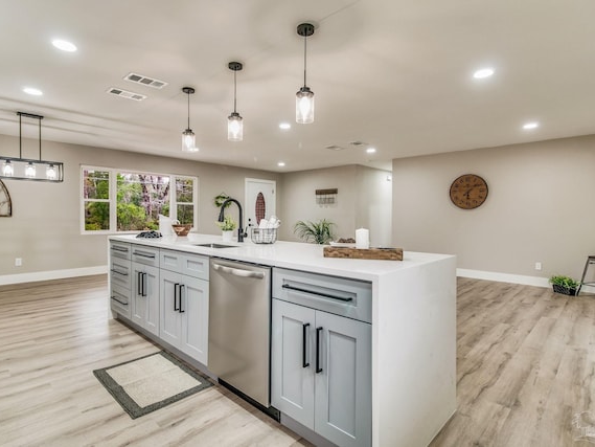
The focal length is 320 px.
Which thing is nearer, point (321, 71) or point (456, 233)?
point (321, 71)

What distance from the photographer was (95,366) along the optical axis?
2.47 metres

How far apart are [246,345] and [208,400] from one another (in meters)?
0.49

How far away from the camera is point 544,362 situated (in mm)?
2604

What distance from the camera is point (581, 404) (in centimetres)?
202

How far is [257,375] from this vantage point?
1879mm

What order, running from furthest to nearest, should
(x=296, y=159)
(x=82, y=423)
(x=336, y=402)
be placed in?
(x=296, y=159) → (x=82, y=423) → (x=336, y=402)

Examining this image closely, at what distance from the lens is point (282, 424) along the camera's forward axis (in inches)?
71.1

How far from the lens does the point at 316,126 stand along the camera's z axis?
4.65m

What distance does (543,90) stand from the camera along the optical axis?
322 centimetres

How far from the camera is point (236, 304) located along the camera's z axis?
1987 millimetres

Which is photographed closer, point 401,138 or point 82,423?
point 82,423

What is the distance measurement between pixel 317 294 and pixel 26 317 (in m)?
3.82

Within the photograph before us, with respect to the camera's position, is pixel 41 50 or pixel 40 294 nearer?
pixel 41 50

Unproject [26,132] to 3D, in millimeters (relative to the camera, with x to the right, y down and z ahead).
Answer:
(-4270, -1434, 5042)

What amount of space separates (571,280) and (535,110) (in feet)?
9.39

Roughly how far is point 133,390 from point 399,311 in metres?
1.86

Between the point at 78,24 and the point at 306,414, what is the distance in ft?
9.22

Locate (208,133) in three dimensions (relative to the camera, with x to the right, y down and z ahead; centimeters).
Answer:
(-140, -142, 507)

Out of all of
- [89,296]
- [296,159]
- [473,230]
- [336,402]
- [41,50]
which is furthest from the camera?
[296,159]

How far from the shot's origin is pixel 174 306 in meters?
2.55

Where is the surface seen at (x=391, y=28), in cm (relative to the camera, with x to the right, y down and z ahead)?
(64, -132, 219)

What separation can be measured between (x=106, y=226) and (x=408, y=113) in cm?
584
